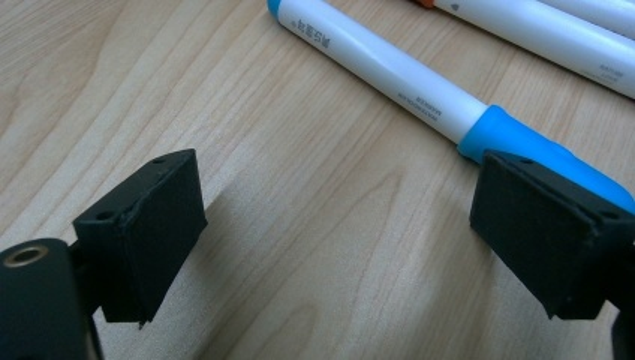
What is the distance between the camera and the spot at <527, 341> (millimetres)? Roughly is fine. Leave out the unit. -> 87
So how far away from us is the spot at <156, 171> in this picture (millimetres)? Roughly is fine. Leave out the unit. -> 73
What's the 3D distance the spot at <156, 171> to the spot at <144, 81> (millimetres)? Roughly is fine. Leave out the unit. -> 64
